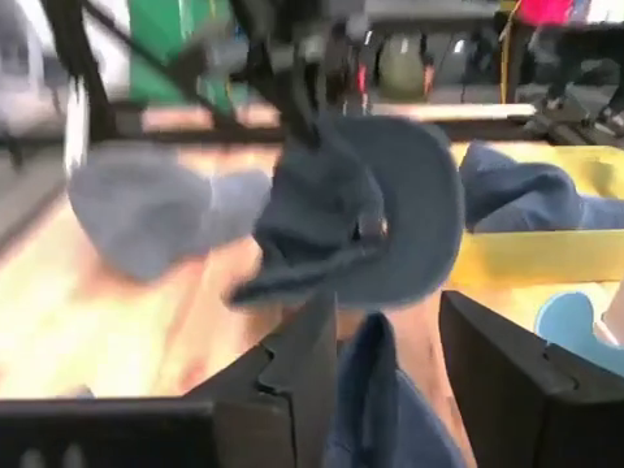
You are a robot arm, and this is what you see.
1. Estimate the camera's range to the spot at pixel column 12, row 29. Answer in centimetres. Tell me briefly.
I'd say 300.3 cm.
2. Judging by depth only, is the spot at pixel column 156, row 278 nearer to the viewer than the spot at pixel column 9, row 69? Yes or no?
Yes.
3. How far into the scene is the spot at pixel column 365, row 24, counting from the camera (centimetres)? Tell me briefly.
It's 37.8 cm away.
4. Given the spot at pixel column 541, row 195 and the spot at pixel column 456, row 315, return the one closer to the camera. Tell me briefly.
The closer one is the spot at pixel column 456, row 315.
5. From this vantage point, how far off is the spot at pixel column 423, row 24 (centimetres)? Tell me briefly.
Its depth is about 108.1 cm.
